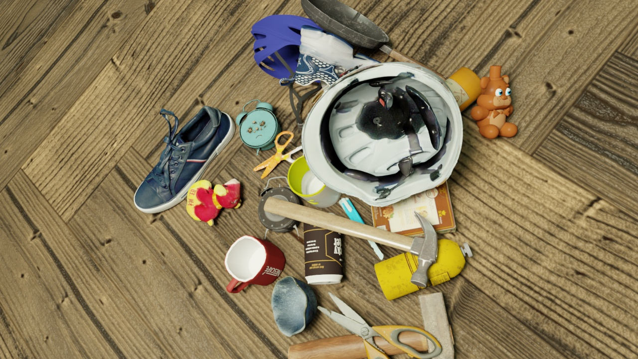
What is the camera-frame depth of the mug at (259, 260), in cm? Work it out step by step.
Opposite edges: (224, 263), (285, 263)
Real size across the view ≈ 11.9 cm
Size in pixels = 285 − 224 = 61 px
Focal length ≈ 460 px
Depth = focal length × real size / size in pixels = 460 × 11.9 / 61 = 89.7 cm
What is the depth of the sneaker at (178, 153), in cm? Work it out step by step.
Opposite edges: (204, 106), (172, 207)
Real size across the view ≈ 23.3 cm
Size in pixels = √((204 − 172)² + (207 − 106)²) = 106 px
Depth = focal length × real size / size in pixels = 460 × 23.3 / 106 = 101.1 cm
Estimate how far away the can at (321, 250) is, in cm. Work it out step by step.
Opposite edges: (322, 228), (324, 284)
Real size across the view ≈ 10.8 cm
Size in pixels = √((324 − 322)² + (284 − 228)²) = 56 px
Depth = focal length × real size / size in pixels = 460 × 10.8 / 56 = 88.7 cm
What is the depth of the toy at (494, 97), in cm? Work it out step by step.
Opposite edges: (492, 65), (504, 137)
Real size across the view ≈ 13.2 cm
Size in pixels = √((504 − 492)² + (137 − 65)²) = 73 px
Depth = focal length × real size / size in pixels = 460 × 13.2 / 73 = 83.2 cm
